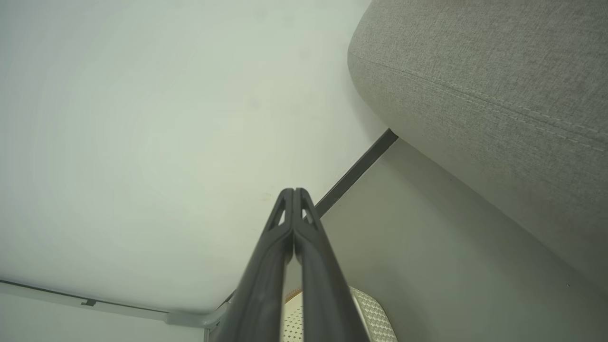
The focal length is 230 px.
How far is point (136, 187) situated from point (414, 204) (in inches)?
26.83

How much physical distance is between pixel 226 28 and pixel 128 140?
0.320 meters

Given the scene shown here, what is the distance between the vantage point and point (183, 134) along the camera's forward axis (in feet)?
1.733

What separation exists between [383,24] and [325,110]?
0.258 m

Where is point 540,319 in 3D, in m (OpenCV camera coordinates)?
(0.345, 0.196, 0.320)

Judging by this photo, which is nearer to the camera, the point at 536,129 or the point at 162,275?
the point at 536,129

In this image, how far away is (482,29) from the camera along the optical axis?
7.35 inches

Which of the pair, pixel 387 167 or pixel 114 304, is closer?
pixel 387 167

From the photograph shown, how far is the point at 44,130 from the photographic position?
450mm

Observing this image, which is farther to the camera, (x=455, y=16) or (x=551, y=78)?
(x=455, y=16)

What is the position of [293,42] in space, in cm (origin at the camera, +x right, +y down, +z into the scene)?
(-2.2, -28.9, 46.8)

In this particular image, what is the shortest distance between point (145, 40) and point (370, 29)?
392 millimetres

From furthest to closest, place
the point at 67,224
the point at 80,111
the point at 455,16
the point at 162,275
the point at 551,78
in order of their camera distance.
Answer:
1. the point at 162,275
2. the point at 67,224
3. the point at 80,111
4. the point at 455,16
5. the point at 551,78

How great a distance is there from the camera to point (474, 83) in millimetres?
191

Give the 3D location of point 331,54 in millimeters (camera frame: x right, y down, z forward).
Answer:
(58, -282, 497)

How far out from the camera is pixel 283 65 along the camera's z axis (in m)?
0.489

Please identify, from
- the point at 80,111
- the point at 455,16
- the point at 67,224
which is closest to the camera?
the point at 455,16

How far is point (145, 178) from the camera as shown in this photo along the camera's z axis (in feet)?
1.863

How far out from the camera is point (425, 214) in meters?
0.521

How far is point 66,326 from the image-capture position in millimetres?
656

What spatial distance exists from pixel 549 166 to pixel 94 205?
0.822 metres

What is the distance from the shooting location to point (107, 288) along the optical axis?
2.478 ft

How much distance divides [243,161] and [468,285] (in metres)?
0.546
